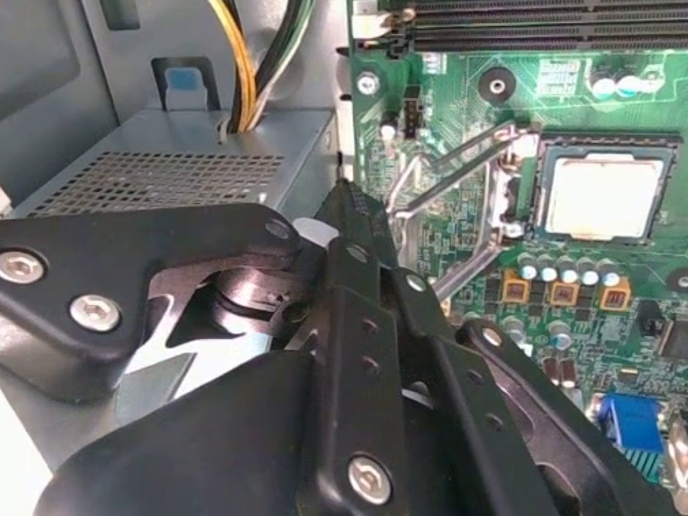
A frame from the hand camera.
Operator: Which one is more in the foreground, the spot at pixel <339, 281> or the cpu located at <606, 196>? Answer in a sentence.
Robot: Measured from the camera, the closer of the spot at pixel <339, 281> and the cpu located at <606, 196> is the spot at pixel <339, 281>.
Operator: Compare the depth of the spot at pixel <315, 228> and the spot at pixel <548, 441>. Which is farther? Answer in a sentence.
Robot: Comparing the spot at pixel <315, 228> with the spot at pixel <548, 441>, the object at greater depth is the spot at pixel <315, 228>.
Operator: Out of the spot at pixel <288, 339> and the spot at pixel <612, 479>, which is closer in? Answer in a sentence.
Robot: Of the two, the spot at pixel <288, 339> and the spot at pixel <612, 479>, the one nearest the camera is the spot at pixel <612, 479>.
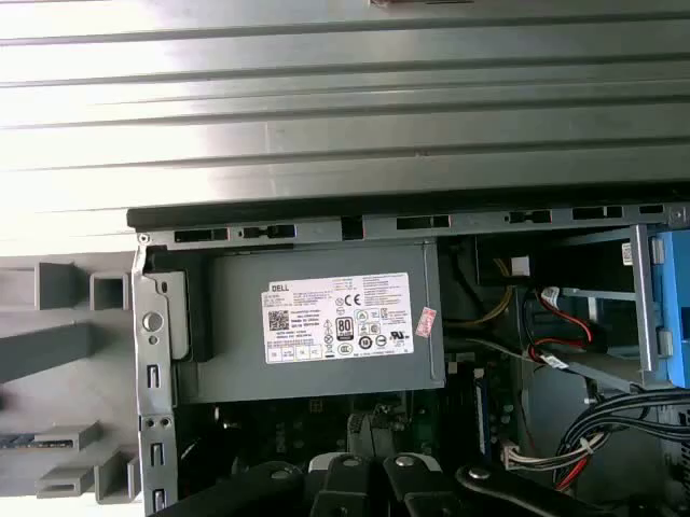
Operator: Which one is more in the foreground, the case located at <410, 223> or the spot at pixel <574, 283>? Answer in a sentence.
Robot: Measured from the camera, the closer of the case located at <410, 223> and the spot at pixel <574, 283> is the case located at <410, 223>.
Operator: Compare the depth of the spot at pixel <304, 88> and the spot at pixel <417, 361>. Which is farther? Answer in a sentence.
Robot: Comparing the spot at pixel <304, 88> with the spot at pixel <417, 361>, the object at greater depth is the spot at pixel <304, 88>.
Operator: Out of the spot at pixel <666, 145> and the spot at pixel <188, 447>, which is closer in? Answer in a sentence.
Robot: Of the two, the spot at pixel <666, 145> and the spot at pixel <188, 447>, the one nearest the camera is the spot at pixel <188, 447>.
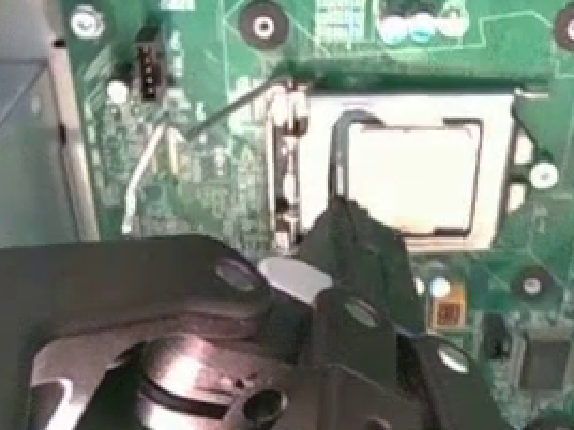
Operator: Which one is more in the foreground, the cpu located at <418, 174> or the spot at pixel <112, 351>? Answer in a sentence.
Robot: Measured from the camera, the closer of the cpu located at <418, 174> and the spot at pixel <112, 351> is the spot at pixel <112, 351>.
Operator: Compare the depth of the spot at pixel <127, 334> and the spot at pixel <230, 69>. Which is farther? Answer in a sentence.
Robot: Comparing the spot at pixel <127, 334> with the spot at pixel <230, 69>, the object at greater depth is the spot at pixel <230, 69>.
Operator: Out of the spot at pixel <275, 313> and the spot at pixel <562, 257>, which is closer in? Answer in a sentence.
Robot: Of the two, the spot at pixel <275, 313> and the spot at pixel <562, 257>, the one nearest the camera is the spot at pixel <275, 313>.
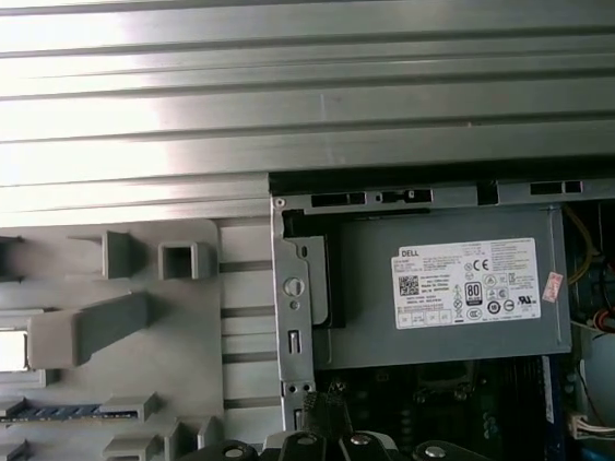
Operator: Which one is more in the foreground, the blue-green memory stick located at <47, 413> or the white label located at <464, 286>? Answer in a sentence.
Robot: Measured from the camera, the closer of the blue-green memory stick located at <47, 413> and the white label located at <464, 286> is the white label.
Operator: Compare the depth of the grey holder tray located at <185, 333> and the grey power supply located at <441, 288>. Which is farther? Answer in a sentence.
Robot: Comparing the grey holder tray located at <185, 333> with the grey power supply located at <441, 288>, the object at greater depth is the grey holder tray.
